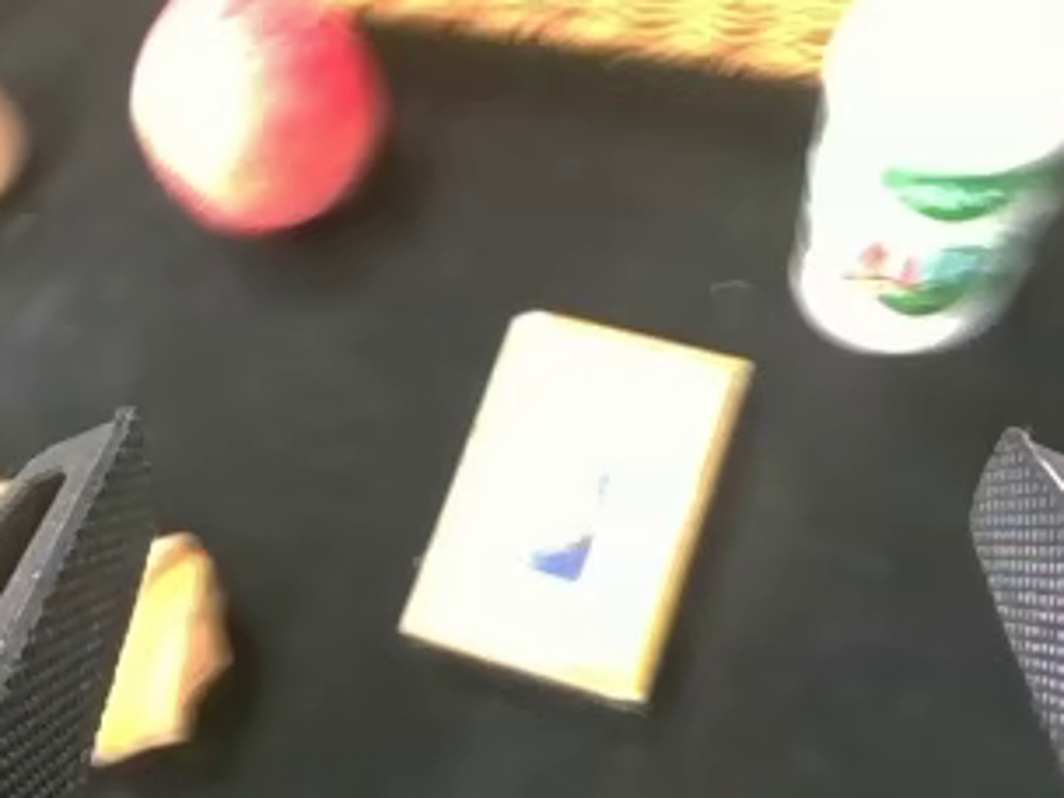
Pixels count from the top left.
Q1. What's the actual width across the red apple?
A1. approximately 7 cm

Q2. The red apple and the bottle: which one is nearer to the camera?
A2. the bottle

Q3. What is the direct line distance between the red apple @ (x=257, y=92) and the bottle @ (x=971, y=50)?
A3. approximately 19 cm

